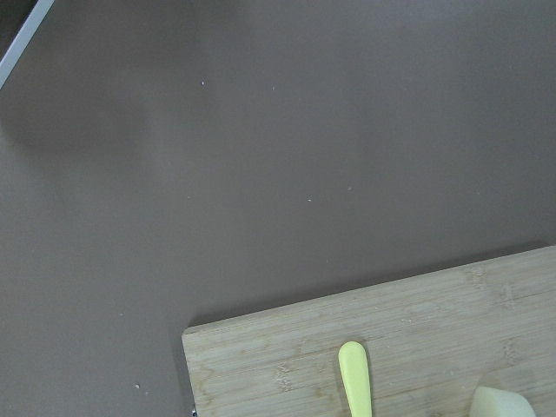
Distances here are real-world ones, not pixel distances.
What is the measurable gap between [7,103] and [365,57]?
300 mm

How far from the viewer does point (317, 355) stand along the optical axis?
31.6cm

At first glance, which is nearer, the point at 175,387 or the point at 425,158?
the point at 175,387

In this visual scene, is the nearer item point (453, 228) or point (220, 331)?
point (220, 331)

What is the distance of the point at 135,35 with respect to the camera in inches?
13.26

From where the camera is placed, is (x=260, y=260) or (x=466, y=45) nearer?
(x=260, y=260)

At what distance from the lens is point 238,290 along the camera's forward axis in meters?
0.33

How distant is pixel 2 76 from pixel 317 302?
313mm

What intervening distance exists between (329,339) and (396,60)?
9.55 inches

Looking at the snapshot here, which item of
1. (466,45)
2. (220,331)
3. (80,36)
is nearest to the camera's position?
(220,331)

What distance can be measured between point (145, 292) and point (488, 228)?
29.4cm

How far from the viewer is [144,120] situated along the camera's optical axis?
1.095ft

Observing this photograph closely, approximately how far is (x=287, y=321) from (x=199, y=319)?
0.07m

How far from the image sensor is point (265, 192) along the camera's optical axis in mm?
338

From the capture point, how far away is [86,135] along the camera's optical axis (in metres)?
0.33

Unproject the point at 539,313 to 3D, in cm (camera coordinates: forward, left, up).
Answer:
(33.1, -21.6, -8.5)

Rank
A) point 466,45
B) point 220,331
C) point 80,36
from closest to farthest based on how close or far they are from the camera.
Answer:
point 220,331, point 80,36, point 466,45

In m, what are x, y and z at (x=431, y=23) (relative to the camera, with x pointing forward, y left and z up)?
(0.354, -0.135, 0.164)

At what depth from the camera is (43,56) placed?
331mm

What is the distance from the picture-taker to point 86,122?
330 mm

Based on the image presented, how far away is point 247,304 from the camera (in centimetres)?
33.1

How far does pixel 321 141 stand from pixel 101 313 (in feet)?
0.75

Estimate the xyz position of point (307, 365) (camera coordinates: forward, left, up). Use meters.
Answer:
(0.315, -0.023, -0.121)
